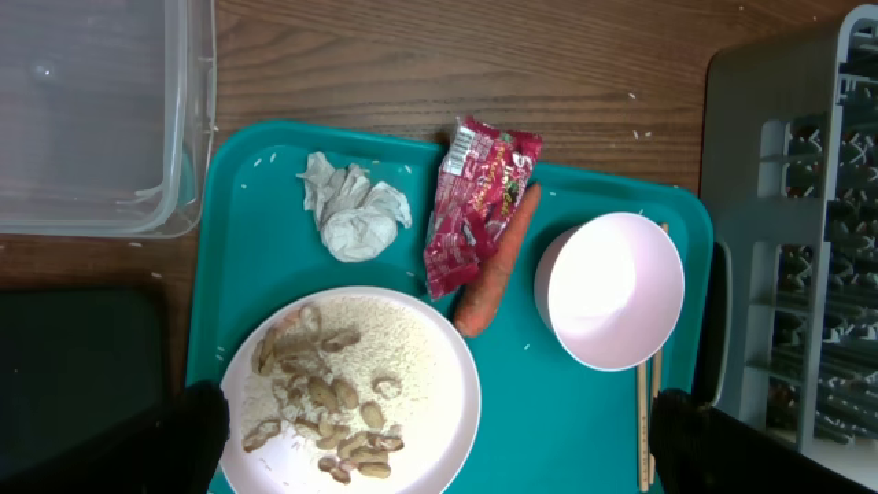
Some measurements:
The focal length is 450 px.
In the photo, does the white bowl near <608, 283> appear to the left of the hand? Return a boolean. false
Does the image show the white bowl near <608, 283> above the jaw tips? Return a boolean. True.
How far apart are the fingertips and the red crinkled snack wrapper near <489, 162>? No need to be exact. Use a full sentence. From the fingertips, the distance to the red crinkled snack wrapper comes to 10 inches.
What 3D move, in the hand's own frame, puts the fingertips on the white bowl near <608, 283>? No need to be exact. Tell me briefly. It's 6 inches right, 5 inches down and 10 inches forward.
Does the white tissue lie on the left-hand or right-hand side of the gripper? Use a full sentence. Horizontally, the white tissue is offset from the gripper to the left.
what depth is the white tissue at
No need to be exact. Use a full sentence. The white tissue appears at a camera distance of 12 inches.
